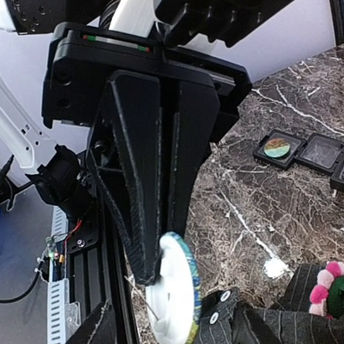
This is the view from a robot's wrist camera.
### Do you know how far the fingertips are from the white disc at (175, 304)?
1.2 cm

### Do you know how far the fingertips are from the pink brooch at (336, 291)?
17.8 cm

